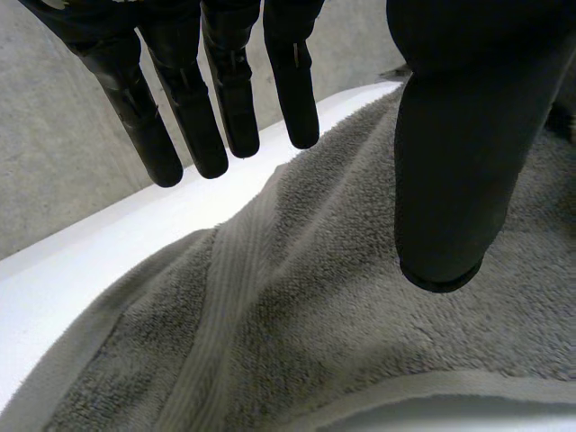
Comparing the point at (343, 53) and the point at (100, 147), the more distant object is the point at (343, 53).
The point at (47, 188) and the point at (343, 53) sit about 85.0 cm from each other.
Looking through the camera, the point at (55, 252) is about 54.4 cm away.
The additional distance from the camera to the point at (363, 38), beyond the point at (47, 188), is 46.6 cm.
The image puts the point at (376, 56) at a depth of 113.9 cm.
